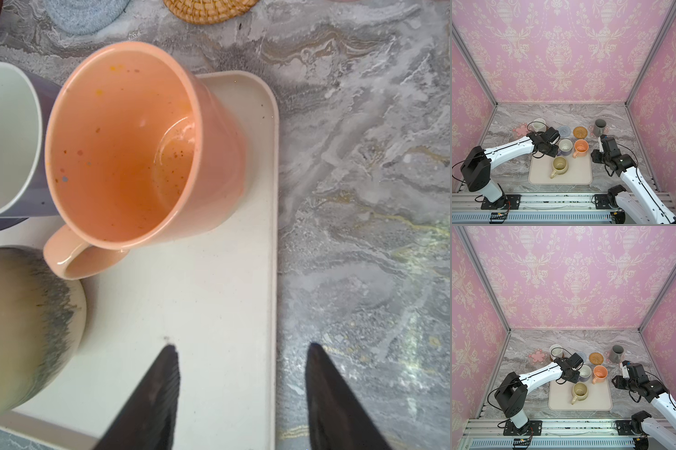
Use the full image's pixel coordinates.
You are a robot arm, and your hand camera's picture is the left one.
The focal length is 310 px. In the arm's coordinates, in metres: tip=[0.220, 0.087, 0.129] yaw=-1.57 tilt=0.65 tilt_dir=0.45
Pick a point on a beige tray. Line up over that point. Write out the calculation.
Beige tray: pixel (216, 298)
Spot straight below the gripper: (292, 286)
Offset right in the image ≈ -0.054 m
Offset up in the image ≈ -0.011 m
Image right, in the arm's axes = (cos(yaw), sin(yaw)) = (cos(-1.57), sin(-1.57)) = (0.001, -1.000)
Image up, in the arm's axes = (-sin(yaw), cos(yaw)) = (1.000, 0.001)
Move = offset right · image right + offset up · image up = -0.054 · (0.001, -1.000) + (-0.011) · (1.000, 0.001) = (-0.011, 0.054) m
New position = tip + move = (0.220, 0.087) + (-0.011, 0.054) = (0.209, 0.141) m
Length of the move = √((-0.011)² + 0.054²) = 0.055 m
Lined up to begin with (within 0.02 m)? 0.055 ≥ 0.02, so no
